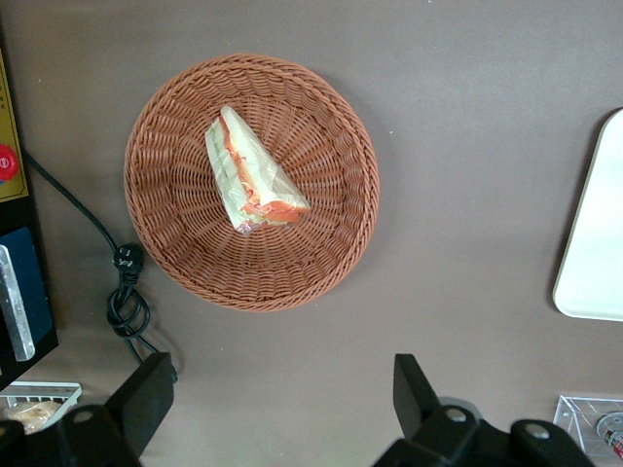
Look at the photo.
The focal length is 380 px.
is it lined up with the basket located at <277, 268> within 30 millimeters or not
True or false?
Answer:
False.
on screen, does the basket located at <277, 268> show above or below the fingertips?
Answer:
Above.
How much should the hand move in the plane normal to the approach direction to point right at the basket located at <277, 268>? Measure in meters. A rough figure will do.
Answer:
0.03 left; 0.04 down
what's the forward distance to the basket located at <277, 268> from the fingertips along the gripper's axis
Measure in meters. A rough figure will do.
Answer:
0.33
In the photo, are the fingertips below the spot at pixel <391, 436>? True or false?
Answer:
False.
